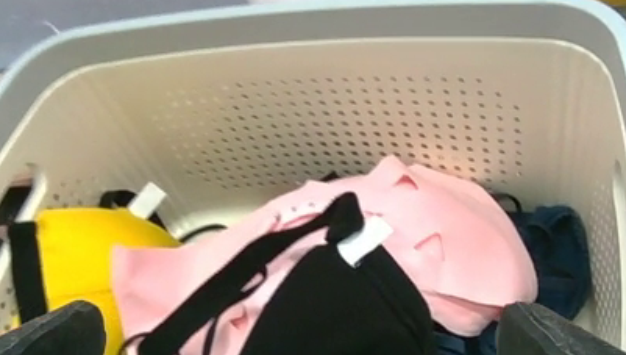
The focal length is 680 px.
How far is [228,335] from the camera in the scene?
1.185 feet

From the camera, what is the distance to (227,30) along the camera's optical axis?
16.34 inches

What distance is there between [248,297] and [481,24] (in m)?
0.193

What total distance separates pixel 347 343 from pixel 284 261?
65mm

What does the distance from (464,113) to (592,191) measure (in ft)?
0.291

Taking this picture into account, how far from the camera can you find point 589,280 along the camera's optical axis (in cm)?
41.4

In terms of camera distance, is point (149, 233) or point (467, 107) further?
point (149, 233)

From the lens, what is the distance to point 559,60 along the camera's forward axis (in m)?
0.359

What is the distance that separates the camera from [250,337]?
0.345 meters

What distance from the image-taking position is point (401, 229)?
37.7 centimetres

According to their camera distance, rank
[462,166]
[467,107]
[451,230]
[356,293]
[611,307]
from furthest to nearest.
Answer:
[462,166], [467,107], [451,230], [611,307], [356,293]

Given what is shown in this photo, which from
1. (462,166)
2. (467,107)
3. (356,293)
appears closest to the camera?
(356,293)

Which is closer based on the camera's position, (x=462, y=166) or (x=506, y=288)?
(x=506, y=288)

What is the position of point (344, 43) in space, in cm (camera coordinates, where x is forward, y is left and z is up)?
(39.9, -1.8, 7.7)

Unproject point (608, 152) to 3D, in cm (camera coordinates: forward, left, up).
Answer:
(34.2, -15.0, 1.2)

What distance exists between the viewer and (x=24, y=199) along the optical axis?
1.486 ft

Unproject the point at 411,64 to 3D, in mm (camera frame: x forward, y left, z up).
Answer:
(400, -58, 65)

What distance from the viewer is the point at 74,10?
0.750 meters

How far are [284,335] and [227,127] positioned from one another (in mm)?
189

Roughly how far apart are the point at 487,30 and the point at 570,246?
15.5cm

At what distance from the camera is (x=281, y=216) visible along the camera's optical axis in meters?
0.402

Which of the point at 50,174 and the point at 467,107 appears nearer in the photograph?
the point at 467,107

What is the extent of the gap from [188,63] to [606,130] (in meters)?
0.251
